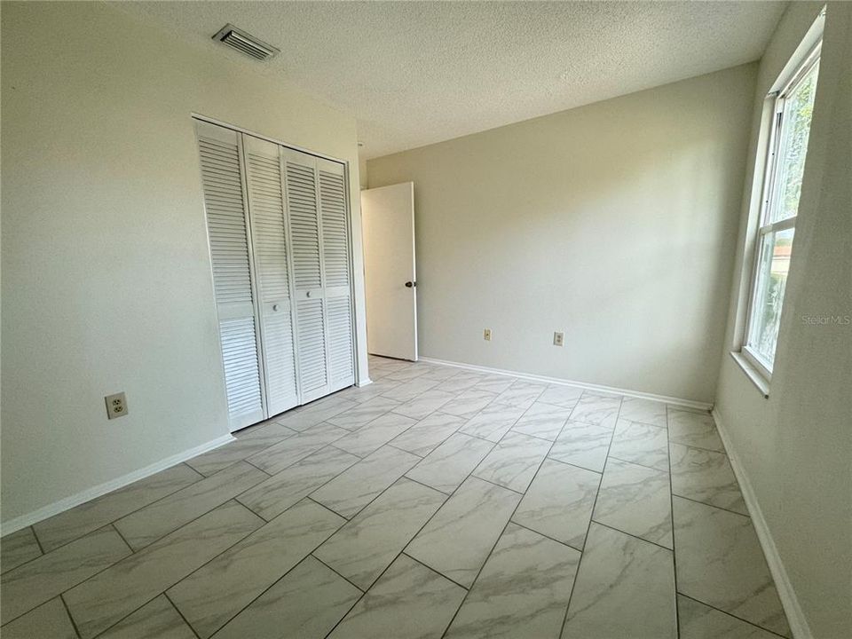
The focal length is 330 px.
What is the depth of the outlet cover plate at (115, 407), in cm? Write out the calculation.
Endpoints: (114, 393), (119, 417)
Actual span ≈ 12.6 cm
Span in pixels = √((119 − 114)² + (417 − 393)²) = 25 px
Distance from the camera = focal length × actual span / span in pixels = 330 × 12.6 / 25 = 166.3 cm
